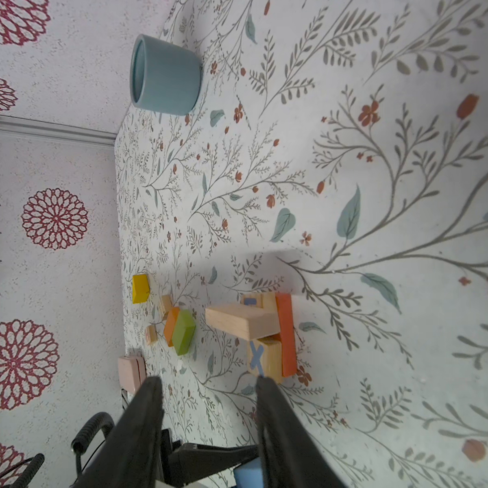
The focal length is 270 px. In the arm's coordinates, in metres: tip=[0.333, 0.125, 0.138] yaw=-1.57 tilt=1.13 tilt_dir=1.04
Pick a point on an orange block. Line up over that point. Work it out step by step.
Orange block: pixel (175, 310)
Spot straight below the gripper: (399, 331)
Offset right in the image ~ -0.317 m
Offset up in the image ~ -0.054 m, ignoring height (the point only appears above the landing spot because of the viewpoint)
Image right, in the arm's axes = (cos(yaw), sin(yaw)) = (cos(-1.57), sin(-1.57)) = (0.001, -1.000)
Image up, in the arm's axes = (-sin(yaw), cos(yaw)) = (1.000, 0.001)
Move = offset right * image right + offset up * image up = -0.317 * (0.001, -1.000) + (-0.054) * (1.000, 0.001) = (-0.054, 0.317) m
Target = tip + move = (0.333, 0.125) + (-0.054, 0.317) = (0.279, 0.442) m
Length of the move = sqrt((-0.054)**2 + 0.317**2) = 0.322 m
Lined up before the move (within 0.02 m)? 0.322 >= 0.02, so no
